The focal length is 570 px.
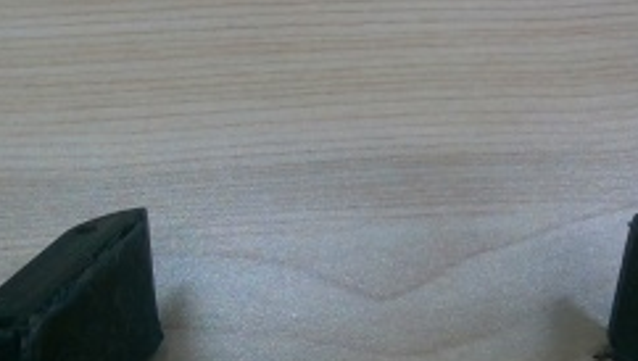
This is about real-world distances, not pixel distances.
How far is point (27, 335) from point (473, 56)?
115 mm

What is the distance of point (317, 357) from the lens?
109 millimetres

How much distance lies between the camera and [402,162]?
12.8cm

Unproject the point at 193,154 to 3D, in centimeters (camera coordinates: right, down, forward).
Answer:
(-2.7, -0.6, 12.8)

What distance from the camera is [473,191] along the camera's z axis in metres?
0.12

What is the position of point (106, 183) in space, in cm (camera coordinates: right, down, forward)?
(-4.6, 0.1, 12.6)

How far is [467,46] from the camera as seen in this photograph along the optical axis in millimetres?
142

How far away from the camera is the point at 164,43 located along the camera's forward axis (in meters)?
0.14

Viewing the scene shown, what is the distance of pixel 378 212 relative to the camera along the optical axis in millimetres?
123

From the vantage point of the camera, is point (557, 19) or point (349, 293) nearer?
point (349, 293)

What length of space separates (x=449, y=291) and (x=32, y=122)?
10.0 centimetres

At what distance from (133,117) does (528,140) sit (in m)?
0.09

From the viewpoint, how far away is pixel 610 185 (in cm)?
12.6

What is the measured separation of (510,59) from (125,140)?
92 millimetres

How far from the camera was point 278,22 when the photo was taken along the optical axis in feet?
0.47

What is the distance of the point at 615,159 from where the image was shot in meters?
0.13

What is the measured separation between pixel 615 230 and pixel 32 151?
0.424 ft

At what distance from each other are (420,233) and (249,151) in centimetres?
4.2

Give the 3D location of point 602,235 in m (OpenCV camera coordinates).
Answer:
(0.061, 0.012, 0.121)

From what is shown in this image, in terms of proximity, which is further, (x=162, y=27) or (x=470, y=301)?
(x=162, y=27)
